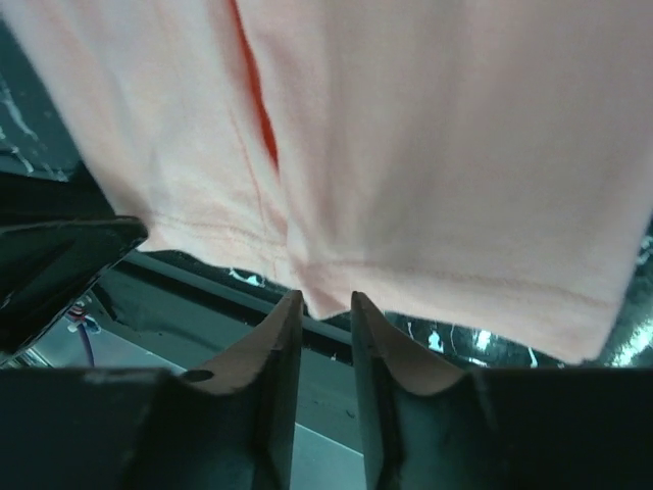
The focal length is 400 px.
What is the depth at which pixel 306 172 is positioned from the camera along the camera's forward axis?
0.149 metres

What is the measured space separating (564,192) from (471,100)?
3.7cm

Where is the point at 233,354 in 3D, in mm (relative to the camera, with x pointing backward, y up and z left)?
(-89, -23, 22)

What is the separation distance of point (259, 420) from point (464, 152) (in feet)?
0.301

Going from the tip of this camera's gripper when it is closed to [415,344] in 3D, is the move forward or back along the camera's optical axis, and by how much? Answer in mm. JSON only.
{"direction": "back", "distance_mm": 53}

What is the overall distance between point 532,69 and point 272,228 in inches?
4.53

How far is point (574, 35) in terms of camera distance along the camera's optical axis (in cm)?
8.8

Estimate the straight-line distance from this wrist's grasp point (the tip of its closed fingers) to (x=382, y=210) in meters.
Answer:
0.039

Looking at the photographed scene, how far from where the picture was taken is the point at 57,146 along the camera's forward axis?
0.722 feet

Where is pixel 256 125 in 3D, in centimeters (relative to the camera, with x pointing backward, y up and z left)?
(-14.6, 4.5, 2.7)

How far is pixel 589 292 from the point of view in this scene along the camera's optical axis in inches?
5.09

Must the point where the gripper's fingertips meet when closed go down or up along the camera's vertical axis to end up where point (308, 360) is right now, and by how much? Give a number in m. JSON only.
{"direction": "down", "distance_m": 0.050}

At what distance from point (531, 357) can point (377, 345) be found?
0.099 meters

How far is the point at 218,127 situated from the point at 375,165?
0.214 ft

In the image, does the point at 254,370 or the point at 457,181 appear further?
the point at 457,181

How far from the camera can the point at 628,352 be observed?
137 mm

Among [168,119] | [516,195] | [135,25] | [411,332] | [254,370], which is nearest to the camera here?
[254,370]

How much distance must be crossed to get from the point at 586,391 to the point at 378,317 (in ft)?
0.272

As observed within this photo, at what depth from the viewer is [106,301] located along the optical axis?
349 millimetres

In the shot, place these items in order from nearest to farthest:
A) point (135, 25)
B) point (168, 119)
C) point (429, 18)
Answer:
point (429, 18) → point (135, 25) → point (168, 119)

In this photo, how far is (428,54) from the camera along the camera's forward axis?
104mm

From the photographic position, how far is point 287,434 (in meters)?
0.105

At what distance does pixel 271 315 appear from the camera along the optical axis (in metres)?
0.119

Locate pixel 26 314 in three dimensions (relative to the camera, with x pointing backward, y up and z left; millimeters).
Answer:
(-176, -29, 136)

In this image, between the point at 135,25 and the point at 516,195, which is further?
the point at 135,25

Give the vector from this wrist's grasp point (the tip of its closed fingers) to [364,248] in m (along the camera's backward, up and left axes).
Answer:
(-0.013, 0.020, -0.016)

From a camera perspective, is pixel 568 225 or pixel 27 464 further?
pixel 568 225
